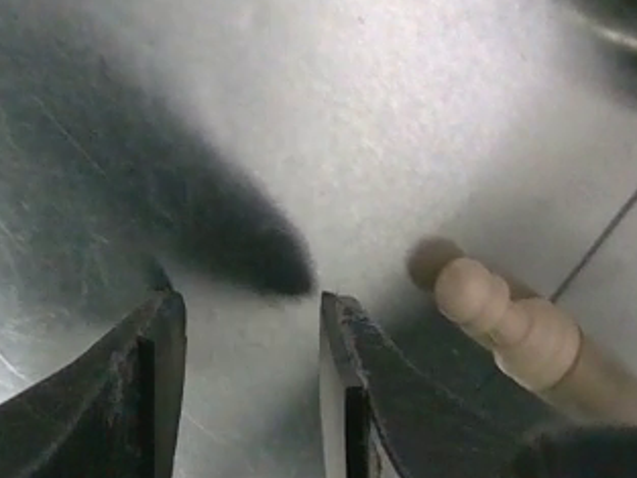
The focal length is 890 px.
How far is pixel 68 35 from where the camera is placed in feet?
0.433

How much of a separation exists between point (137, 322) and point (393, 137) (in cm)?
5.7

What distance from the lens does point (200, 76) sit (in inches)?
5.55

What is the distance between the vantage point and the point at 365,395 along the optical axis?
9.7cm

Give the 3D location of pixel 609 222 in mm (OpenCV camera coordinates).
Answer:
(58, -3, 177)

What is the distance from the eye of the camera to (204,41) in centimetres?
13.9

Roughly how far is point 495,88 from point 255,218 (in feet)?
0.161

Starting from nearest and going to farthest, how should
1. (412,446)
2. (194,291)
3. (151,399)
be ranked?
(412,446) < (151,399) < (194,291)

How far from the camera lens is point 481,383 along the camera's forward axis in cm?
18.0

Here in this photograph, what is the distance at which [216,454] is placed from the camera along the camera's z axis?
0.168 metres

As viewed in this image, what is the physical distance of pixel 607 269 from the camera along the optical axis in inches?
6.78

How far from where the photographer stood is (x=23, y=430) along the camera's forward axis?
88mm

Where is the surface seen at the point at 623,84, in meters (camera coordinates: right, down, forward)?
(0.057, -0.029, 0.166)

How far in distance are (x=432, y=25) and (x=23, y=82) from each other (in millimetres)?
68

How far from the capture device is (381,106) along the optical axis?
0.153 m

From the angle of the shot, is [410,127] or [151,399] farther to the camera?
[410,127]

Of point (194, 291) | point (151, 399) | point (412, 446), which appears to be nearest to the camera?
point (412, 446)

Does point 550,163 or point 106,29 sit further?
point 550,163

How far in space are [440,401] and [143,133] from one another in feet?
0.230

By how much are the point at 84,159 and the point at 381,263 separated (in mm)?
58

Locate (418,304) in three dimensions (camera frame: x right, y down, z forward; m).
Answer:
(0.019, 0.012, 0.171)

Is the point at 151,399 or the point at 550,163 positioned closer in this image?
the point at 151,399
